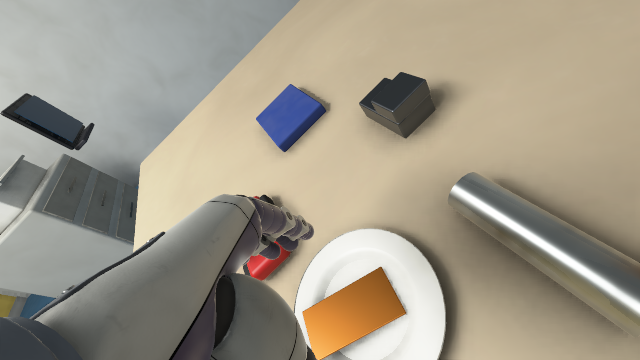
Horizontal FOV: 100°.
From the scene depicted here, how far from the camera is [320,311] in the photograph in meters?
0.285

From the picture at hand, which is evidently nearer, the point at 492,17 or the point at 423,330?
the point at 423,330

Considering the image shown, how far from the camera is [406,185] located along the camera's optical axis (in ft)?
1.066

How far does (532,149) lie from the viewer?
268 mm

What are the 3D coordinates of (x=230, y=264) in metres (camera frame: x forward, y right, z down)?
(0.099, -0.033, 0.031)

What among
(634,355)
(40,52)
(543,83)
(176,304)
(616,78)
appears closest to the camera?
(176,304)

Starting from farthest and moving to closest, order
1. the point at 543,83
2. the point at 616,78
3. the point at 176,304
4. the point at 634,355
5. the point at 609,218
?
the point at 543,83 → the point at 616,78 → the point at 609,218 → the point at 634,355 → the point at 176,304

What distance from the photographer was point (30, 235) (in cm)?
187.3

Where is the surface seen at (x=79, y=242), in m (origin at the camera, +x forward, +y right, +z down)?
(2.047, -1.814, 0.472)

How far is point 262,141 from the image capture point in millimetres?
570

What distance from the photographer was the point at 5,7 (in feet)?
7.141

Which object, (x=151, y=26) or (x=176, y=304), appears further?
(x=151, y=26)

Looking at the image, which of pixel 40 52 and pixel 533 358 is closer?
pixel 533 358

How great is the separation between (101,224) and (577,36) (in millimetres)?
2791

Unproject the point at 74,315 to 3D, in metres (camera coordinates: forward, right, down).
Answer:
(0.062, -0.056, 0.031)

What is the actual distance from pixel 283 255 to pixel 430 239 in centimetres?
18.1

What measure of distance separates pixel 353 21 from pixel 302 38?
172 millimetres

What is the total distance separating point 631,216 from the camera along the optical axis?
0.671 ft

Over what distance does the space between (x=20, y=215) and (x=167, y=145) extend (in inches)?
74.66

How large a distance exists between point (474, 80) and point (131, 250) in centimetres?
271.5

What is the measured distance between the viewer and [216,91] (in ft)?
3.004

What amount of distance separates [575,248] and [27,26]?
3.620 meters

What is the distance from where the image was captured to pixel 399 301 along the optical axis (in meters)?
0.255
